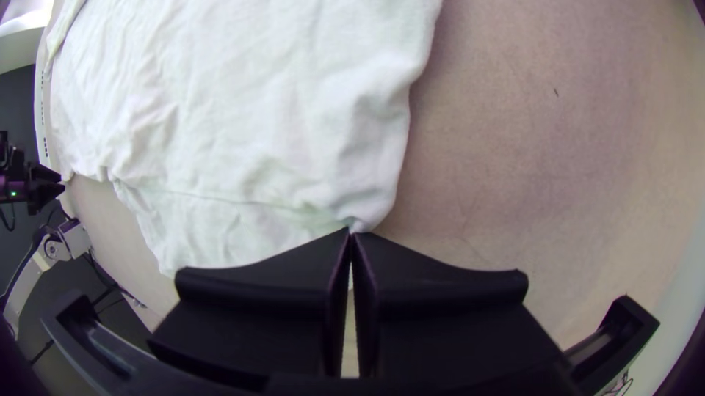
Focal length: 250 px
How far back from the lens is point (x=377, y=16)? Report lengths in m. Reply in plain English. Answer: The z-distance from the camera to point (x=377, y=16) is 0.079 m.
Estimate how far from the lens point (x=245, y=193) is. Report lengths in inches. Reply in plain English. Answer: Point (x=245, y=193) is at a depth of 4.5 in.
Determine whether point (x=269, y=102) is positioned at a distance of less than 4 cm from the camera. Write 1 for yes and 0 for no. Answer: 0
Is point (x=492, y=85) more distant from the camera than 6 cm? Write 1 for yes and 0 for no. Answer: 1
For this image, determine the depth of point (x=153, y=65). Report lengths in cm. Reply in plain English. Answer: From the lens, point (x=153, y=65) is about 10.1 cm away.
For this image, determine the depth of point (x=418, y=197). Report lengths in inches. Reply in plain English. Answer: The range from the camera to point (x=418, y=197) is 4.1 in.
